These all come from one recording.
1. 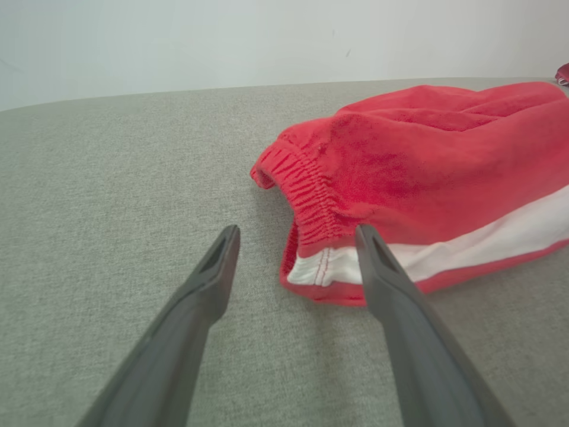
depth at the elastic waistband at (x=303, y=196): 11.8 centimeters
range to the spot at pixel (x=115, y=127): 28.3 centimeters
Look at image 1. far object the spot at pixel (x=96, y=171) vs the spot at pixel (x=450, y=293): the spot at pixel (x=96, y=171)
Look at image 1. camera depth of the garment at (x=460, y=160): 15.3 centimeters
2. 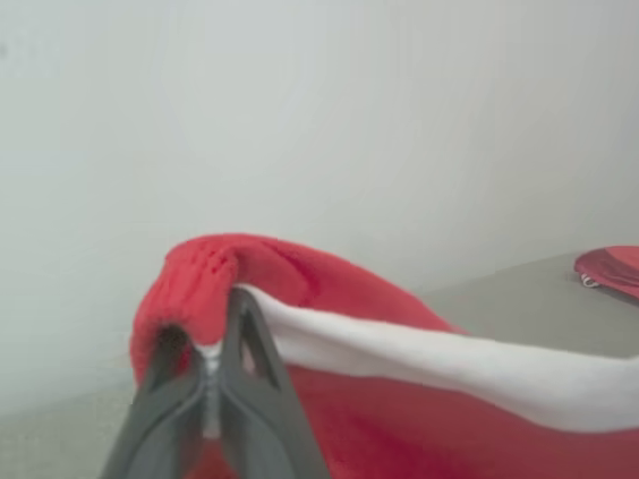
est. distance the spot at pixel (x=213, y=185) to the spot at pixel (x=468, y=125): 35.5 centimeters
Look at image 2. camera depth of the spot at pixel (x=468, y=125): 76.3 centimeters
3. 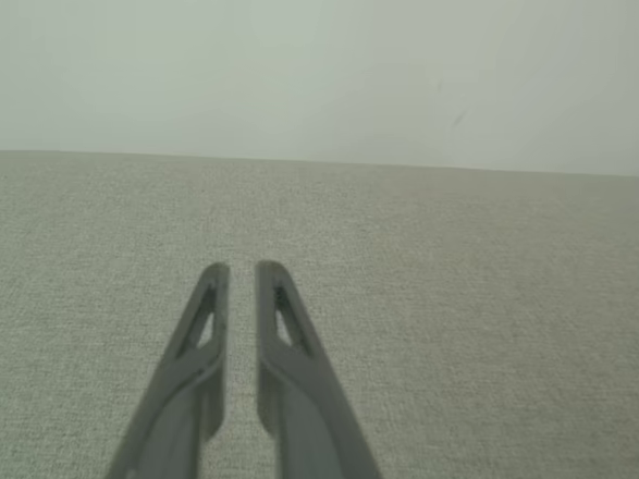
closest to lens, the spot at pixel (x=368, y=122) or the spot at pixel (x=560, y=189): the spot at pixel (x=560, y=189)
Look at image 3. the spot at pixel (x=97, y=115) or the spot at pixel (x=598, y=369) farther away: the spot at pixel (x=97, y=115)
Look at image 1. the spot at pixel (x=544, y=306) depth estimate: 15.0 centimeters
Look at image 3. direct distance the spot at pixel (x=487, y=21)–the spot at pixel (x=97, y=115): 45.2 centimeters
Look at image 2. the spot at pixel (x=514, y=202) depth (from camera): 85.3 centimeters
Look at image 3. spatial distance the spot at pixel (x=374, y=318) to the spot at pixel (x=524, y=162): 50.4 centimeters
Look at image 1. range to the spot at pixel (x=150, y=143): 25.7 centimeters
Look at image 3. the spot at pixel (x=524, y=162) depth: 70.9 centimeters
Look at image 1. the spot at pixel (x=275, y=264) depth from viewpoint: 16.5 centimeters
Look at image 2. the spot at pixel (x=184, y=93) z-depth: 54.2 centimeters
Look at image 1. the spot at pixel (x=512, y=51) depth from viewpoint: 61.9 centimeters
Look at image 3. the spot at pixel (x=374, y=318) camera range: 28.1 centimeters
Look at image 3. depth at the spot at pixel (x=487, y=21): 62.0 centimeters
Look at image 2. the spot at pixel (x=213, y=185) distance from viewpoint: 58.7 centimeters
